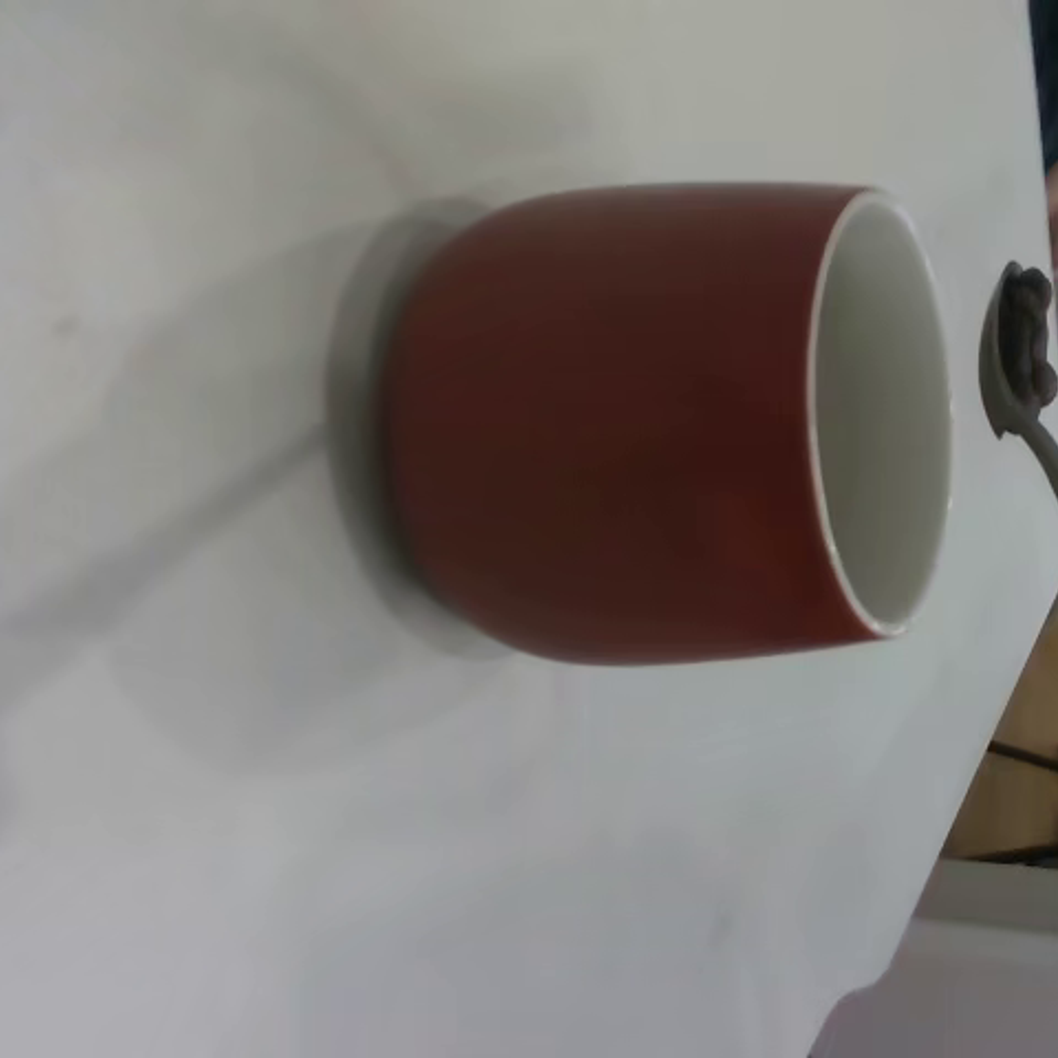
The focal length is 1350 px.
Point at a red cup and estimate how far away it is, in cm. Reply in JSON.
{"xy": [631, 419], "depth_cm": 22.0}
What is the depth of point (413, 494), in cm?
24.4
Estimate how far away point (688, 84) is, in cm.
36.8
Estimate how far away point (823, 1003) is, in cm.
45.3
